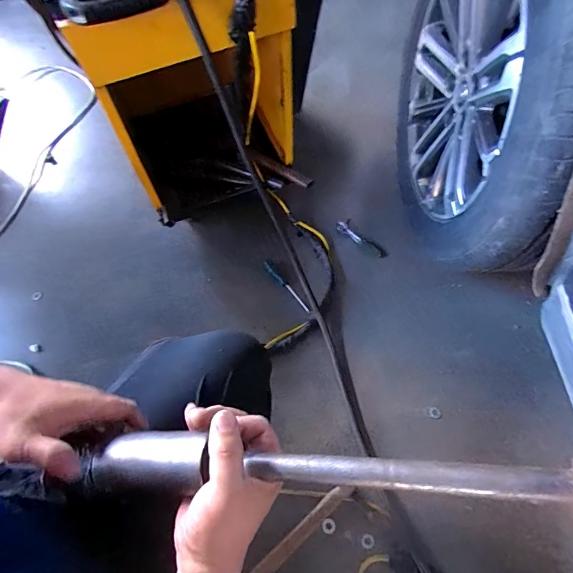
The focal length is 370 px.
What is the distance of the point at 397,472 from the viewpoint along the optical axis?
0.901ft

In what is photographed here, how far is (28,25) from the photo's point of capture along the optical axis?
1384 millimetres

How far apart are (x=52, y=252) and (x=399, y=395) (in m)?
1.12

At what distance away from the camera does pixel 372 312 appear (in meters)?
0.93

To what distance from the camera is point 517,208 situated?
0.55 meters

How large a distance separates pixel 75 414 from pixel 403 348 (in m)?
0.71

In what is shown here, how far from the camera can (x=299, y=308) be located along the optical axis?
0.93 m

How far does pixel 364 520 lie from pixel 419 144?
852 millimetres

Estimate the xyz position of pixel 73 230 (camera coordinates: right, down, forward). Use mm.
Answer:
(-689, -183, 1204)

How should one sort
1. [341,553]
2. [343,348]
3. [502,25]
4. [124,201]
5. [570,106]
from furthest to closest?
1. [124,201]
2. [343,348]
3. [341,553]
4. [502,25]
5. [570,106]

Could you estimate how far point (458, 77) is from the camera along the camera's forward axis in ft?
2.52

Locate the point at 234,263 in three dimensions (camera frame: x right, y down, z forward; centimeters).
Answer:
(-14.2, -6.4, 102.1)

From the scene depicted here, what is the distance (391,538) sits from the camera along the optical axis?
684 millimetres

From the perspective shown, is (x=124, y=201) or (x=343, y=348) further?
(x=124, y=201)

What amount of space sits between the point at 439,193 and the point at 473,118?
16.9 cm

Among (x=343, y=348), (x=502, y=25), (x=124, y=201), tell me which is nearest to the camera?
(x=502, y=25)

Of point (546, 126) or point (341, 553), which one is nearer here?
point (546, 126)

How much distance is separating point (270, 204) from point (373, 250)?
31.1 centimetres

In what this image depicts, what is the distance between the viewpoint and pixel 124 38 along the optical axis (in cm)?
57.7

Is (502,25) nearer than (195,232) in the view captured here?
Yes

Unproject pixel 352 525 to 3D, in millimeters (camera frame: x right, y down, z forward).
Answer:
(125, 452, 703)

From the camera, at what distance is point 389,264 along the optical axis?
984 millimetres

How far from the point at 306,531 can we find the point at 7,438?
57.2 centimetres
